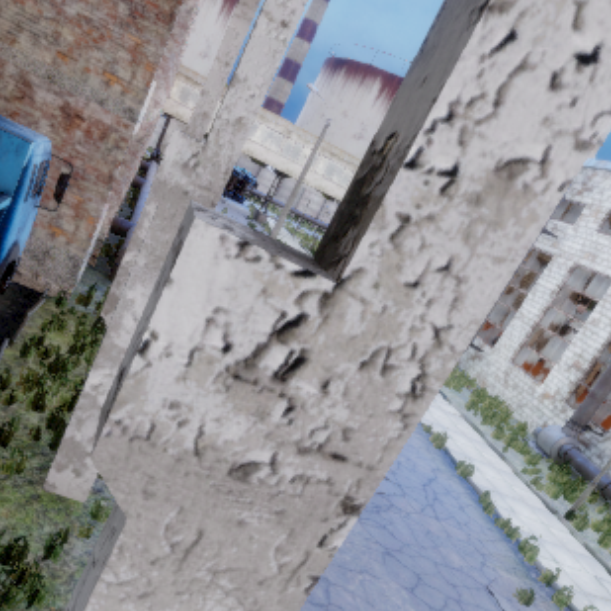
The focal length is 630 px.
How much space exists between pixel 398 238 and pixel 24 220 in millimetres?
10646

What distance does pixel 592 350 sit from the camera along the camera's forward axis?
2673 cm

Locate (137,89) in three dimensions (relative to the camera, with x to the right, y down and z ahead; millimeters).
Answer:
(-3688, -4528, 14064)

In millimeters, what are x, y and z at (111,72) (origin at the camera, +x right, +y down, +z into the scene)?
(-4182, -4843, 13864)

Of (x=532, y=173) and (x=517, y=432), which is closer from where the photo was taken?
(x=532, y=173)

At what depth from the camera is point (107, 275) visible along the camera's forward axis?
18.7 metres

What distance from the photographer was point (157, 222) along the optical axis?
7293 mm

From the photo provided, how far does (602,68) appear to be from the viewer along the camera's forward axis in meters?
1.53

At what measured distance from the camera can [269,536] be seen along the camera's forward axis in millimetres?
1718

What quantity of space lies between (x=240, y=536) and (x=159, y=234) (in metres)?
6.01

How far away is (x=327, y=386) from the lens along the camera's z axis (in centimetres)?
162

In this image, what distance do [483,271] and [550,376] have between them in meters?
28.4

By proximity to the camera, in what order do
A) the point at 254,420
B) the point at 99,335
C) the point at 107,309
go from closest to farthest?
the point at 254,420 < the point at 99,335 < the point at 107,309

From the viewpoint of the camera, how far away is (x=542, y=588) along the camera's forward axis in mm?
12986

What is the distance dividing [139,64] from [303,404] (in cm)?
1387

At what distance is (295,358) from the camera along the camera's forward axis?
1.58 metres

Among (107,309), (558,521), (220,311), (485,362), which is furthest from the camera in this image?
(485,362)

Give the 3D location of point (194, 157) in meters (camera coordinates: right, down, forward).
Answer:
(-1.26, -1.59, 7.19)

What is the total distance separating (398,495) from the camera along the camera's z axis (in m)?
13.8

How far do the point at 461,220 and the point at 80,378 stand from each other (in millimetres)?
10388

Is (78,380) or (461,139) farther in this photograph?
(78,380)

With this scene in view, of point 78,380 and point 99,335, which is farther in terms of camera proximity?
point 99,335

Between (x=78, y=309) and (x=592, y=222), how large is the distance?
2406 centimetres
